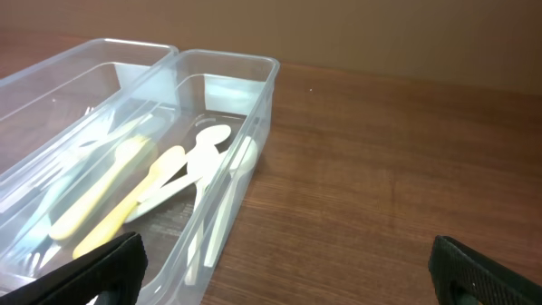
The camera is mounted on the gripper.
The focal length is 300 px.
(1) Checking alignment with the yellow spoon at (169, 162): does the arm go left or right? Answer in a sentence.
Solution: To line up with the yellow spoon at (169, 162), the gripper must shift left.
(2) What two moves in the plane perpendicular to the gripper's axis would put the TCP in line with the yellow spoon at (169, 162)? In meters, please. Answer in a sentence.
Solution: In the gripper frame, pointing the fingers straight at the yellow spoon at (169, 162) calls for a shift of 0.135 meters left and 0.091 meters down.
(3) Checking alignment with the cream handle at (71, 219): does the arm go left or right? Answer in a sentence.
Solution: To line up with the cream handle at (71, 219), the gripper must shift left.
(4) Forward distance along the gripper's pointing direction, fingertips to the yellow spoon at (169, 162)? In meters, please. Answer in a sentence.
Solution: For the fingertips to be even with the yellow spoon at (169, 162), the arm must advance 0.221 meters.
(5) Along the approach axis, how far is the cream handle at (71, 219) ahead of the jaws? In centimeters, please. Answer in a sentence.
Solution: The forward distance from the fingertips along the gripper's pointing direction to the cream handle at (71, 219) is 15.1 centimeters.
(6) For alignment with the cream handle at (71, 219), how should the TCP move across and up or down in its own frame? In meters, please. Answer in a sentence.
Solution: To center the cream handle at (71, 219) on the tool axis, the gripper moves 0.209 meters left and 0.114 meters down.
